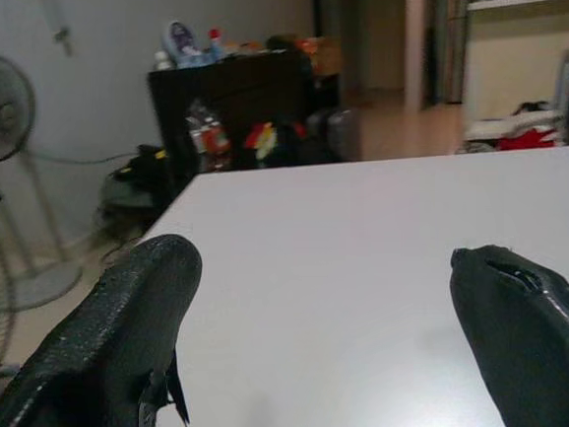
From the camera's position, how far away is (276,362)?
305 mm

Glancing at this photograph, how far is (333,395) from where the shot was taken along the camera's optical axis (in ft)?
0.886

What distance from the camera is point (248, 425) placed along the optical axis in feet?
0.852

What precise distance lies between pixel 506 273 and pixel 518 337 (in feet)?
0.039

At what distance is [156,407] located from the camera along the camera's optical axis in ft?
0.252

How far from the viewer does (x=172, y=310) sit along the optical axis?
0.085m

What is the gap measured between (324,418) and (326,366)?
0.043 meters

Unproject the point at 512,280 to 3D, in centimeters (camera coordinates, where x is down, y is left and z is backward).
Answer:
(1.3, -4.3, -7.5)

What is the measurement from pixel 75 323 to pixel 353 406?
238 millimetres

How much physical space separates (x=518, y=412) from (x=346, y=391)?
0.215 metres

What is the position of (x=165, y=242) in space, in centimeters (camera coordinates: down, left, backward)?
(0.6, 2.6, -8.9)

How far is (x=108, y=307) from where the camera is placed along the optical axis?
0.218 ft

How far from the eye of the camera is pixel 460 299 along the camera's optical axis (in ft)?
0.318

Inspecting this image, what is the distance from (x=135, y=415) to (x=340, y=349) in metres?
0.259

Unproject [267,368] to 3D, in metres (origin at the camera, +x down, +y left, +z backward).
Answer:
(0.117, 0.013, -0.301)

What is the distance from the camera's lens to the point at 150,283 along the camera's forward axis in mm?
74

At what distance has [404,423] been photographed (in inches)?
9.58
